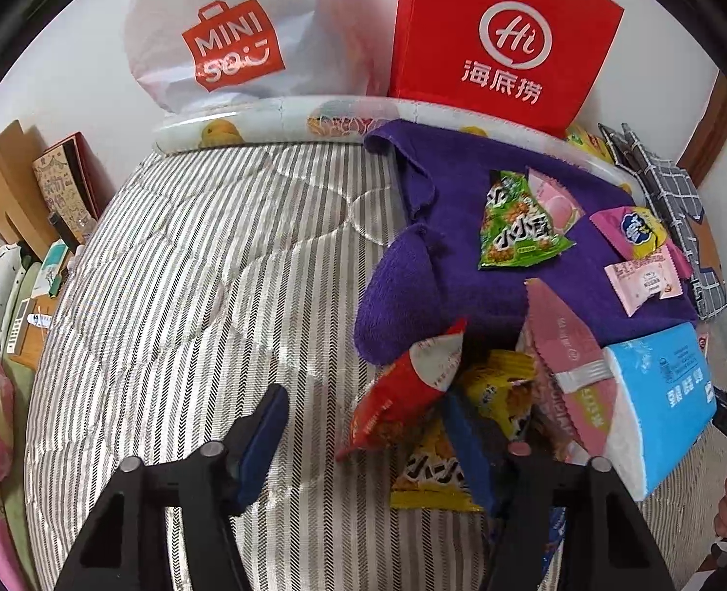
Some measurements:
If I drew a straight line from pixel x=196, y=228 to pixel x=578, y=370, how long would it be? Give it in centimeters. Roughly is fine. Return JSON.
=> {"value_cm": 25}
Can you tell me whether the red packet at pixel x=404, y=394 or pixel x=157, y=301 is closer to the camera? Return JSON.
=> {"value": "red packet at pixel x=404, y=394"}
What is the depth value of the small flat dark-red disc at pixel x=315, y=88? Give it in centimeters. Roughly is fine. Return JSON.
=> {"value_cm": null}
